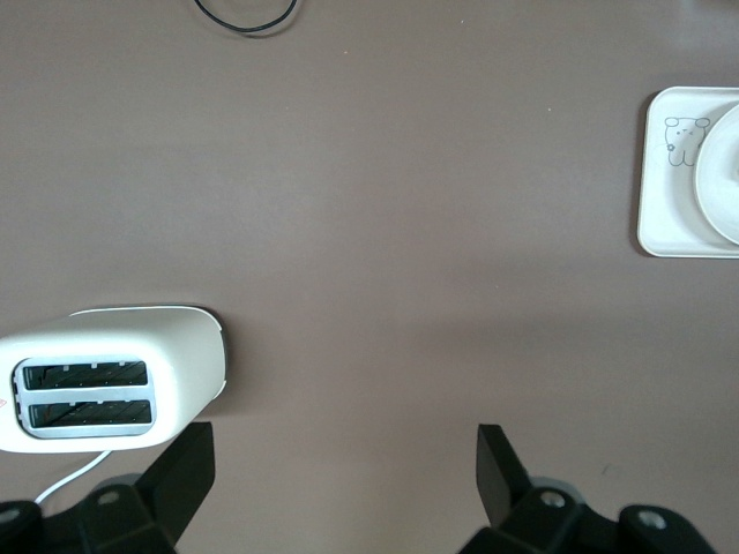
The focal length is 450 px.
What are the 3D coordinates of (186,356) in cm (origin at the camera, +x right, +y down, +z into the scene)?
(-20.1, 8.0, 47.9)

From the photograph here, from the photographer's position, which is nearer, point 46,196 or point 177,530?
point 177,530

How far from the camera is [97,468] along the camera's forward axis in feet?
2.022

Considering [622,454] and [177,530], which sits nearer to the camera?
[177,530]

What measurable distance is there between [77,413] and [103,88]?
399 mm

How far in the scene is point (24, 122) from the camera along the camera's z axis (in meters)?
0.566

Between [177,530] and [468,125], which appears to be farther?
[468,125]

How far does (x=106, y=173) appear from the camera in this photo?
22.64 inches

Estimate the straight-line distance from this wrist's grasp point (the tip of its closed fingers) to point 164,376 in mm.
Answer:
346

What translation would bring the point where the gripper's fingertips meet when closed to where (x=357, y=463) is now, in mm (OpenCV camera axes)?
(-12, 191, 458)

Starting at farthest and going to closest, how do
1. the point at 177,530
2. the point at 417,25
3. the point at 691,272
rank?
the point at 691,272 → the point at 417,25 → the point at 177,530

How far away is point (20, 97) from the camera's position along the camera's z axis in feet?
1.847

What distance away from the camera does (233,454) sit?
2.028 ft

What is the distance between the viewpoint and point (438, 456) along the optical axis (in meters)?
0.624

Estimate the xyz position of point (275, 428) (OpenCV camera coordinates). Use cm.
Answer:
(-13.5, 20.2, 61.5)

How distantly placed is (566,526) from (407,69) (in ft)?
1.886

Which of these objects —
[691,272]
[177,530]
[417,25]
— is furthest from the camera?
[691,272]

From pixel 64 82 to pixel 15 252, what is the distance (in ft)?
0.751

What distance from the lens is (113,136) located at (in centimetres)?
57.0

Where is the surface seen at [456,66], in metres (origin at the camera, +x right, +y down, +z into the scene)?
(0.107, -0.277, 0.572)

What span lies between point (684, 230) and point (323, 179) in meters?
0.486

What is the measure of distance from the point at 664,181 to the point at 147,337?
0.657 m

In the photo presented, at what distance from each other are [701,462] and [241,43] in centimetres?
84.8

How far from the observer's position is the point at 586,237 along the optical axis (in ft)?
1.960

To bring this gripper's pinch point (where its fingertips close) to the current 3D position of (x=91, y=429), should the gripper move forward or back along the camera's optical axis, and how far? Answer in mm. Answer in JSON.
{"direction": "forward", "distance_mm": 291}

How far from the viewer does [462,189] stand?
1.928 ft

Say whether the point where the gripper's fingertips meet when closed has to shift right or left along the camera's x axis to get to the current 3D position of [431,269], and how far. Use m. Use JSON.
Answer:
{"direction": "right", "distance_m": 0.088}
